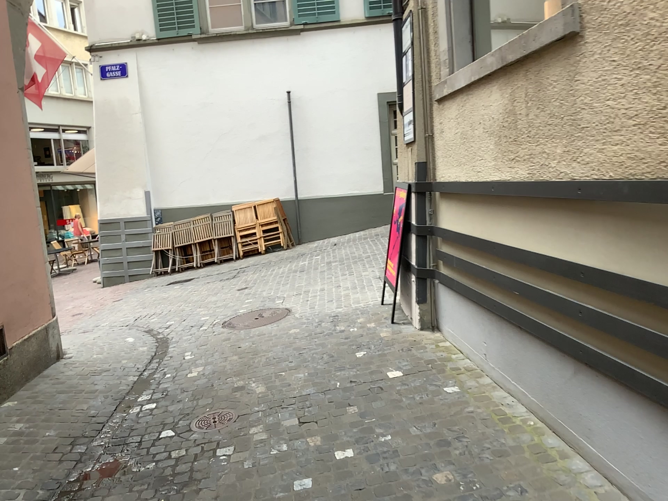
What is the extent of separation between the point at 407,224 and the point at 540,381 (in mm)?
2138

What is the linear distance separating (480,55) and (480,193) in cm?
103

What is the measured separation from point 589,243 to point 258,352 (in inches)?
119

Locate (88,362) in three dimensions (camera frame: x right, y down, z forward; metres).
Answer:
(-2.07, 0.97, 4.79)

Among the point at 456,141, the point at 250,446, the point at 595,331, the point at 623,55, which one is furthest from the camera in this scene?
the point at 456,141

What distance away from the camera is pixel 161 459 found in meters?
3.09

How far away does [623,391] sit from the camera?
7.31 feet

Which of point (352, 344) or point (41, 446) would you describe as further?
point (352, 344)

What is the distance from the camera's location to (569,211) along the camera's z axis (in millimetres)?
2613

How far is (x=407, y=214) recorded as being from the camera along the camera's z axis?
15.8ft

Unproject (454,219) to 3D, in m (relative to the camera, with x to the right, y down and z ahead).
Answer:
(0.94, -0.23, 4.13)

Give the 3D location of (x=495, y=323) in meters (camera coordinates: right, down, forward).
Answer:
(1.05, 0.46, 3.48)

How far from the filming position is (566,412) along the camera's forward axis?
2697mm

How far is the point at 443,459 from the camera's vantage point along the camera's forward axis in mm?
2711

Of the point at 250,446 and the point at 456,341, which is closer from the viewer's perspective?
the point at 250,446

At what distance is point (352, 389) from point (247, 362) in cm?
114

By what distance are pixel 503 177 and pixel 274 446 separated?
6.64 feet

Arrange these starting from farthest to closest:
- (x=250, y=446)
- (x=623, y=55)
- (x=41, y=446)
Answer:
1. (x=41, y=446)
2. (x=250, y=446)
3. (x=623, y=55)

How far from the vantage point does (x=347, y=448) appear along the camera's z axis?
115 inches

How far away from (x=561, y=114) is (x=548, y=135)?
0.15 metres

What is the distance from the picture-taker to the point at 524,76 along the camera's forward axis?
2912mm

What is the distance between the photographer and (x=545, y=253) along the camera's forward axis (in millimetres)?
2834
